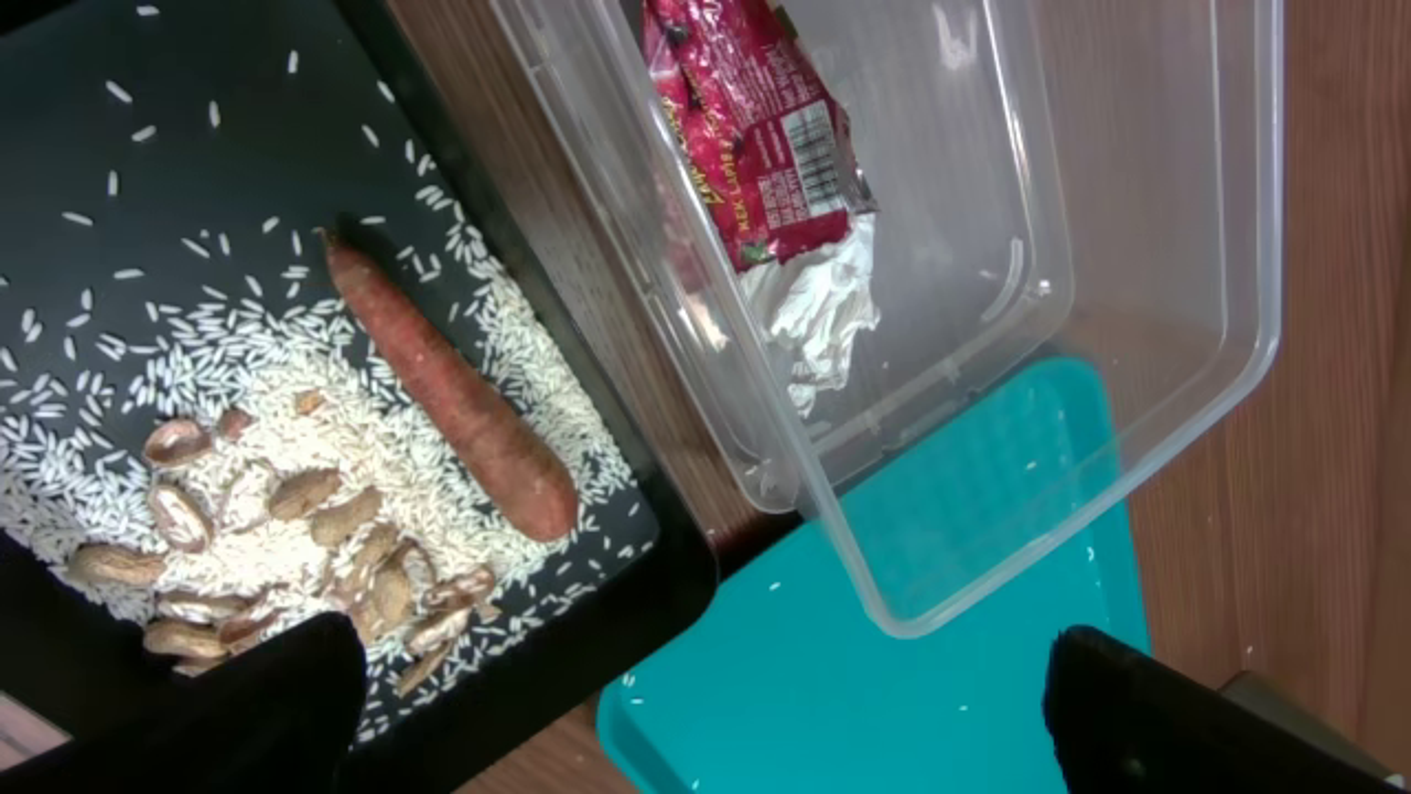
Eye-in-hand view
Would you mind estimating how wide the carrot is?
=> 20 millimetres
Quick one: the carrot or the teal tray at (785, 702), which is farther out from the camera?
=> the teal tray
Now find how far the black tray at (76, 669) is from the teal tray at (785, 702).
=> 294 millimetres
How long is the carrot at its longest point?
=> 125 millimetres
